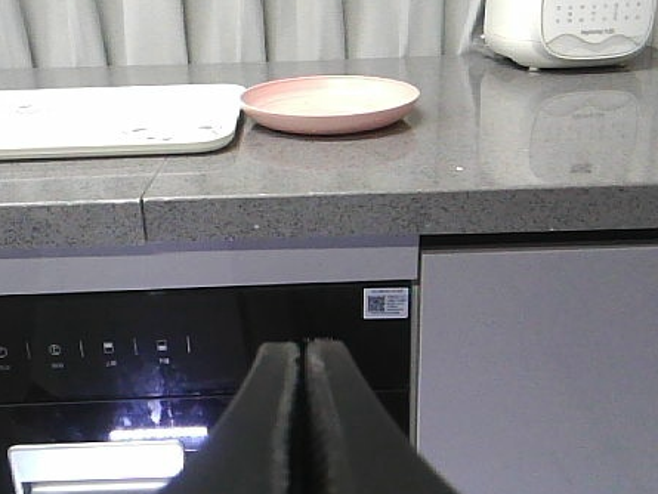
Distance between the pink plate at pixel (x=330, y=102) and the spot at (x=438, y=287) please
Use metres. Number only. 0.307
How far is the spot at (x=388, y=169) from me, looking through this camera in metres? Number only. 0.637
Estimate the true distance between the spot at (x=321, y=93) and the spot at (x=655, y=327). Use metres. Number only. 0.439
